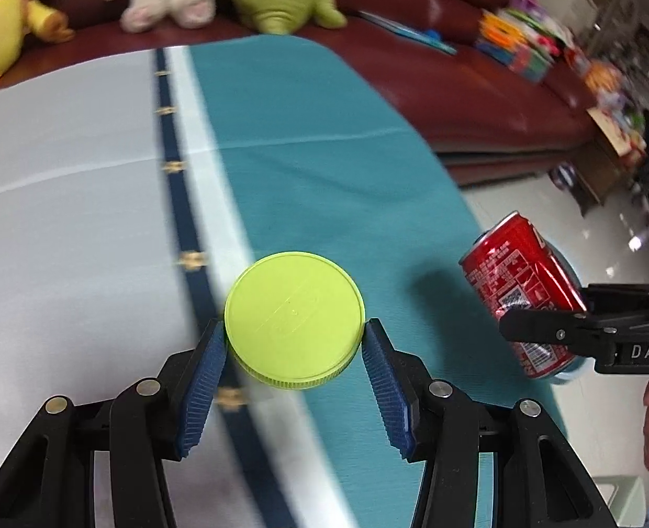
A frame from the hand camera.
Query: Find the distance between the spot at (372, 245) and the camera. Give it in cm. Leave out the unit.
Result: 23.9
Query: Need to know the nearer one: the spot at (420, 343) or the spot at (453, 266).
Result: spot at (420, 343)
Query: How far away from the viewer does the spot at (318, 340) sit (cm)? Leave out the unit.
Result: 11.1
